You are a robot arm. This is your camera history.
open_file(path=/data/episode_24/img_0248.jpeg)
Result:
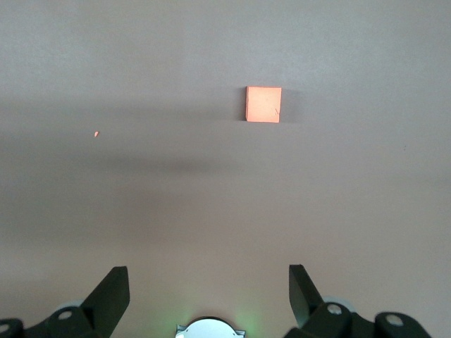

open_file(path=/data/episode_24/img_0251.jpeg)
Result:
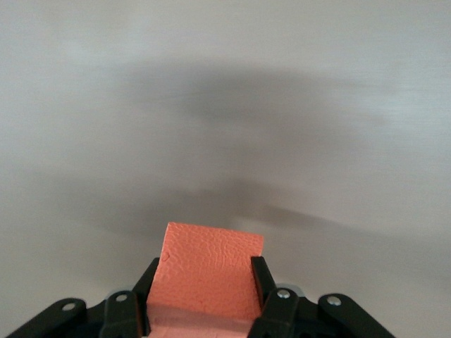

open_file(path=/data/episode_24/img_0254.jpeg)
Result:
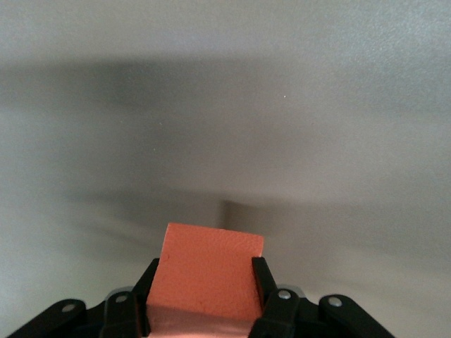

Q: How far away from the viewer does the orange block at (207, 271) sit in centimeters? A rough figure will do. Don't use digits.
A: Fourteen centimetres.
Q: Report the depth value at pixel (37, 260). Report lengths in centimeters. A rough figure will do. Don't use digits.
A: Twenty-seven centimetres.
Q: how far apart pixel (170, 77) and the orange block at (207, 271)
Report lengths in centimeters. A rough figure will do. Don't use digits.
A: Twelve centimetres.
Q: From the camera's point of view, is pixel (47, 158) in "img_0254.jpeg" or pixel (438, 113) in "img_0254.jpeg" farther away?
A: Pixel (47, 158) in "img_0254.jpeg".
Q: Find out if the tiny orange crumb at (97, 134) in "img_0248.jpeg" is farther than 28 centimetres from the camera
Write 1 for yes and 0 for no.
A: 1
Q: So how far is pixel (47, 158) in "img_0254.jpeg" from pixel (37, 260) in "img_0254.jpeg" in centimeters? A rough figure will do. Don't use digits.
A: Twelve centimetres.
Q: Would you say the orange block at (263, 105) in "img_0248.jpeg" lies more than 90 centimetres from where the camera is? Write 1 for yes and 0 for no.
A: 0
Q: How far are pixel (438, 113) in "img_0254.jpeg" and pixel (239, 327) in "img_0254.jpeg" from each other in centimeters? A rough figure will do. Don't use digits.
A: Sixteen centimetres.
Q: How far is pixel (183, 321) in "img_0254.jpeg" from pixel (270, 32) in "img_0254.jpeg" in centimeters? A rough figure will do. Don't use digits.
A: Sixteen centimetres.
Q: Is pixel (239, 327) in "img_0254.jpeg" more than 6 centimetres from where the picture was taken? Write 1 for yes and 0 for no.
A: 1
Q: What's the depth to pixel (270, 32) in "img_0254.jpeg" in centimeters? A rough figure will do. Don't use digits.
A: Sixteen centimetres.
